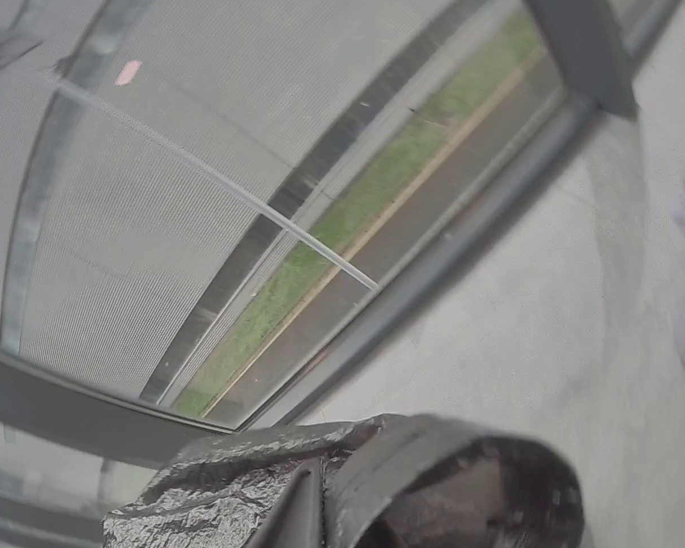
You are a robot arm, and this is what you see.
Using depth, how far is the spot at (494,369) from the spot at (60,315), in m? My estimate is 0.906 metres.
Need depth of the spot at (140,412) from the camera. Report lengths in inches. It's 26.1 inches away.
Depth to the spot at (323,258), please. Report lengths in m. Close to 0.631 metres.
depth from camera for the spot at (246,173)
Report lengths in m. It's roughly 0.494 metres from the lens.
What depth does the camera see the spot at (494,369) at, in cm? 49.5 centimetres.
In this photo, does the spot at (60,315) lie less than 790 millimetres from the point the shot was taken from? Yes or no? yes
